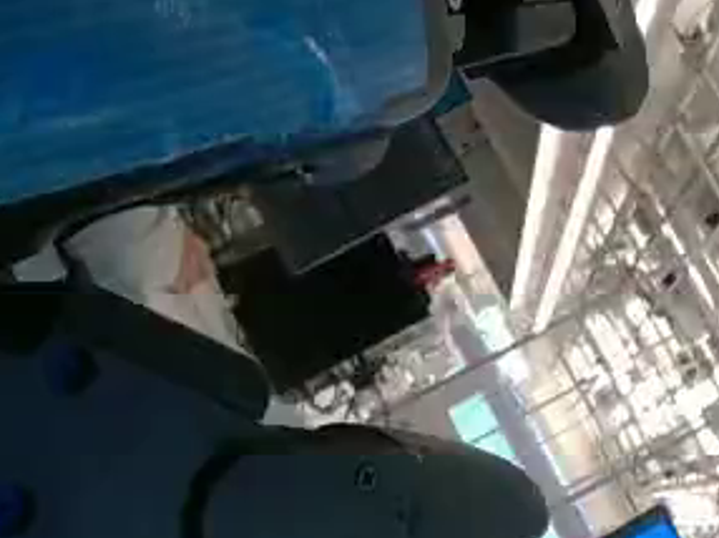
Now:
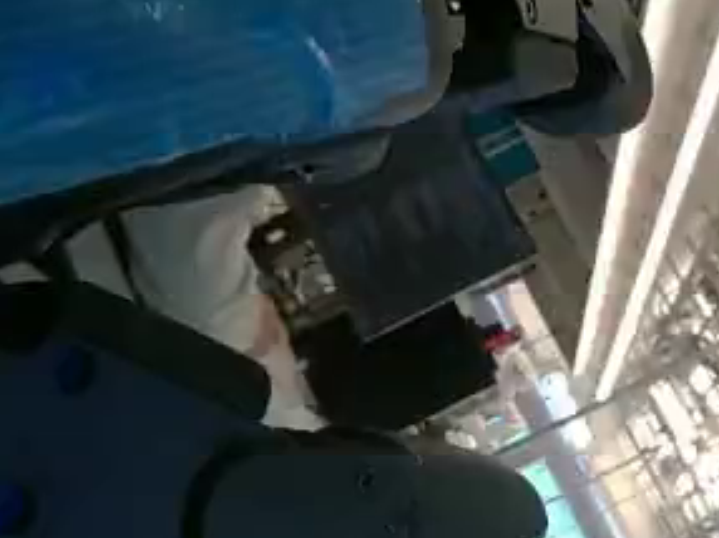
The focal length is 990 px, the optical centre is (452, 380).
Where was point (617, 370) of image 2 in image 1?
[553, 302]
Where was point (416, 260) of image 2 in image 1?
[345, 190]
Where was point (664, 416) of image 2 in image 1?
[600, 347]
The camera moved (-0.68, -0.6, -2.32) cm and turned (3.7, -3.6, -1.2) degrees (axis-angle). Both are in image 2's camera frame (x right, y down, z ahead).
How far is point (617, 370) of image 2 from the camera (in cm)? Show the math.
Match in image 1: (553, 302)
Lens distortion: small
Without the rotation = (553, 302) rotated by (-3.7, 3.6, 1.2) degrees = (617, 369)
Disparity in y = 369 - 370 = -1 px, too small to triangulate
Estimated depth: about 557.3 cm
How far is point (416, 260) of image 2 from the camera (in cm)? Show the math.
Match in image 1: (345, 190)
Lens distortion: small
Without the rotation = (345, 190) rotated by (-3.7, 3.6, 1.2) degrees = (412, 255)
Disparity in y = 255 - 260 = -5 px, too small to triangulate
Estimated depth: about 169.1 cm
